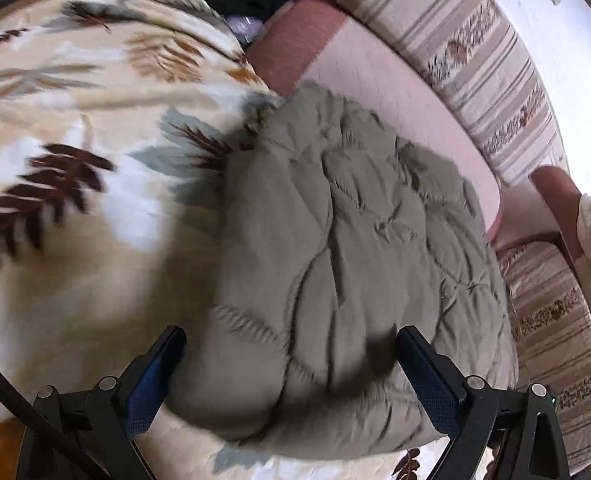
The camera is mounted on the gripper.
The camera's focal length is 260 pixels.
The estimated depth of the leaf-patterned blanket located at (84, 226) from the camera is 11.1 cm.
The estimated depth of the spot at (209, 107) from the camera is 23.1 cm.
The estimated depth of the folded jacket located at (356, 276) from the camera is 11.5 cm.
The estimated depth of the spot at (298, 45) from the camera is 33.6 cm.
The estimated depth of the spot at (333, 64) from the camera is 35.2 cm.
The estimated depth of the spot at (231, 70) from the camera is 29.9 cm.
